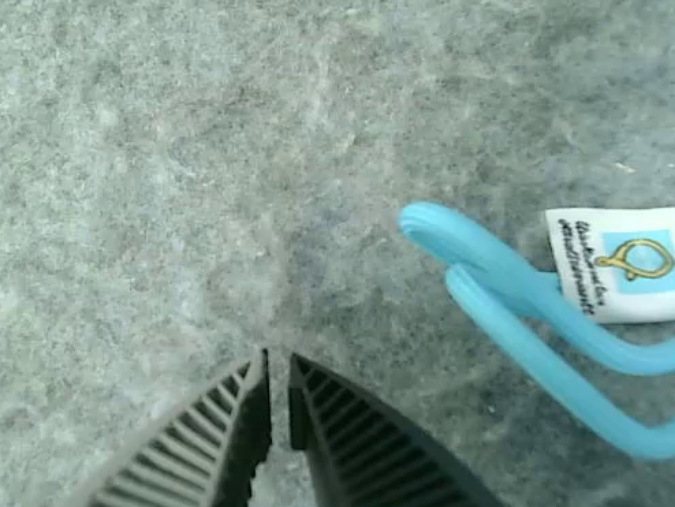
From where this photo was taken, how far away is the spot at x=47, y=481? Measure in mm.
160
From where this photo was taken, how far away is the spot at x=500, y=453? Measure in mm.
132
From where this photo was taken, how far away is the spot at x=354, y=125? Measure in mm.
155
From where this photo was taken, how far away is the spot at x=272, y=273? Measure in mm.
154
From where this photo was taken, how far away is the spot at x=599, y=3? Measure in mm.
145
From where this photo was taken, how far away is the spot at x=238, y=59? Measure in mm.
168
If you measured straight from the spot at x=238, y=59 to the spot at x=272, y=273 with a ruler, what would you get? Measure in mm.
60
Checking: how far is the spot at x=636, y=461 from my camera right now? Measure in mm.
125
